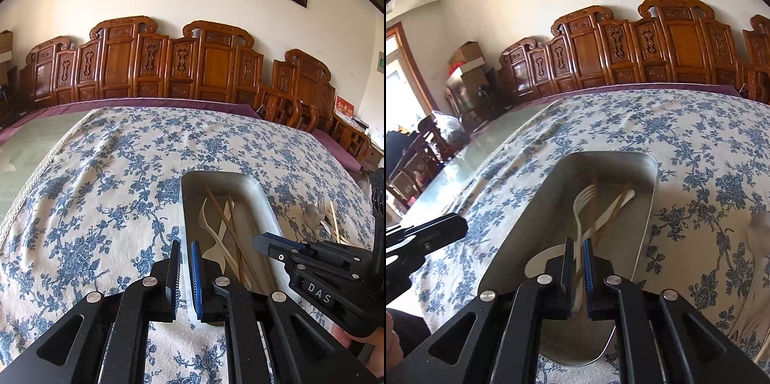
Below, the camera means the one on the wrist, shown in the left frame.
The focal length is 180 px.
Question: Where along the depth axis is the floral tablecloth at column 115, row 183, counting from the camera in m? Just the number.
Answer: 0.305

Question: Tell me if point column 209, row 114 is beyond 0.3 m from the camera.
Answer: yep

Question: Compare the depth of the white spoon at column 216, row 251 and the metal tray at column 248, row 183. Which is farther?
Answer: metal tray

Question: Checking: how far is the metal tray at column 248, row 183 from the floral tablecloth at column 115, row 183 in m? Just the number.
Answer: 0.228

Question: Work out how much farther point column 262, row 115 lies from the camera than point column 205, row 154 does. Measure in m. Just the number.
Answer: 0.684

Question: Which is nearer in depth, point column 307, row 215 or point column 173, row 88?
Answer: point column 307, row 215

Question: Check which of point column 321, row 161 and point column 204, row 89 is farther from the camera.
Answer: point column 204, row 89

